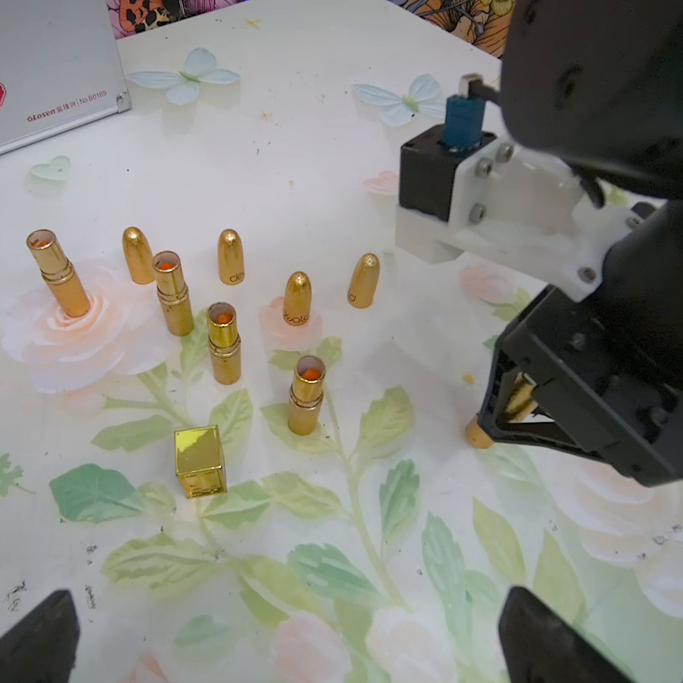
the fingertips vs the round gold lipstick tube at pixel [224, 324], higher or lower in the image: lower
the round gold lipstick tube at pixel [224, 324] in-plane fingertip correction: 3.9 cm left, 0.1 cm up
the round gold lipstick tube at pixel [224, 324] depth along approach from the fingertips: 16.3 cm
